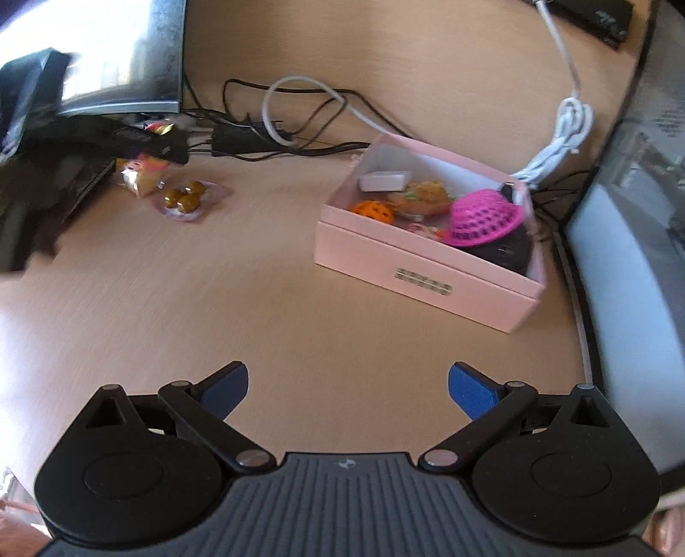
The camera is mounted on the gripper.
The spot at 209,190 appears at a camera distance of 36.2 centimeters.
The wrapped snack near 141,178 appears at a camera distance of 32.6 centimeters.
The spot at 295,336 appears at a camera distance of 24.9 centimeters.
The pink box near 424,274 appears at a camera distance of 26.1 centimeters.
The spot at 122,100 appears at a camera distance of 32.6 centimeters.
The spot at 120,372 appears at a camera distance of 20.3 centimeters.
